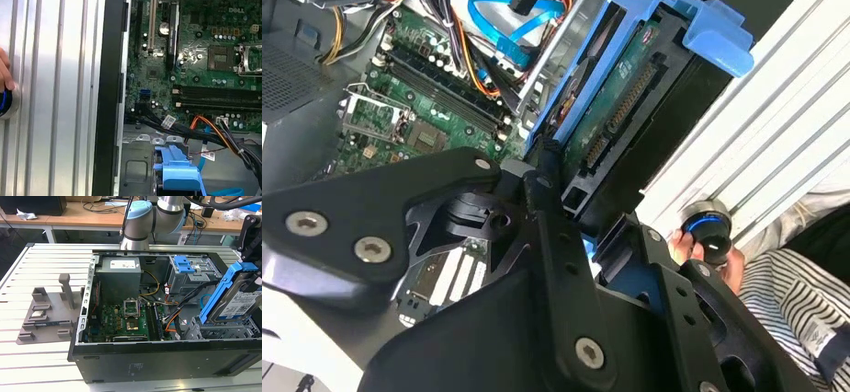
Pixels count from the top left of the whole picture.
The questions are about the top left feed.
Q: Under 54cm from the camera, the spot at pixel (208, 56)?
a. No b. Yes
A: b
Q: how far away is the spot at pixel (75, 110) from the camera in this shot
a. 22.7cm b. 11.4cm c. 45.1cm d. 89.8cm
A: c
Q: I want to know how far the spot at pixel (228, 2) is from the camera.
a. 43.1cm b. 70.7cm c. 26.3cm d. 16.0cm
A: a
Q: What distance is there between the spot at pixel (240, 167) and the spot at pixel (228, 2)?
a. 28.0cm b. 52.2cm
A: a
Q: Distance of the spot at pixel (253, 31) from the lens?
a. 12.4cm b. 22.7cm c. 41.7cm
A: c
